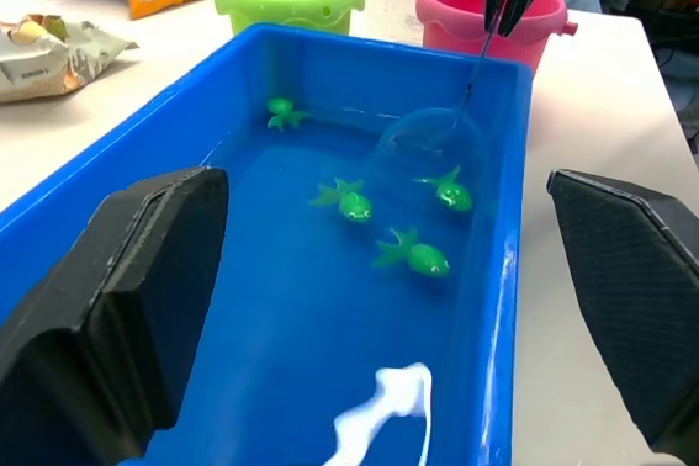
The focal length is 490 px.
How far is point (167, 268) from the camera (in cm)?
6.3
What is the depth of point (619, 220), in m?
0.074
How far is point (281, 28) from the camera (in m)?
0.330
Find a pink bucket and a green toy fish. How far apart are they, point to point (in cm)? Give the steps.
Pink bucket: at (450, 21), depth ≈ 32.5 cm
Green toy fish: at (425, 259), depth ≈ 23.9 cm
Gap across the image ≈ 15.4 cm
Depth gap = 32.5 - 23.9 = 8.6 cm
Straight-line distance = √(gap across the image² + depth gap²) = √(15.4² + 8.6²) = 17.6 cm
